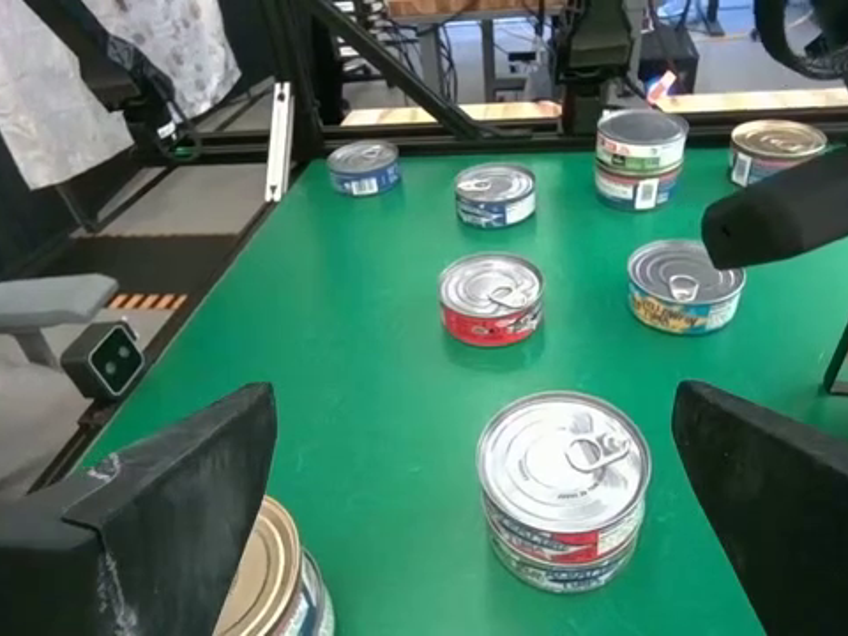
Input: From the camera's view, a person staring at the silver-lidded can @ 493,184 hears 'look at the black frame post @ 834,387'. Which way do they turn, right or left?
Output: right
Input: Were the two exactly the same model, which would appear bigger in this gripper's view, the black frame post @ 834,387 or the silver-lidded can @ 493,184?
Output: the black frame post
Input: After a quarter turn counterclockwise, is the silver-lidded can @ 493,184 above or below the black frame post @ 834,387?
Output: below
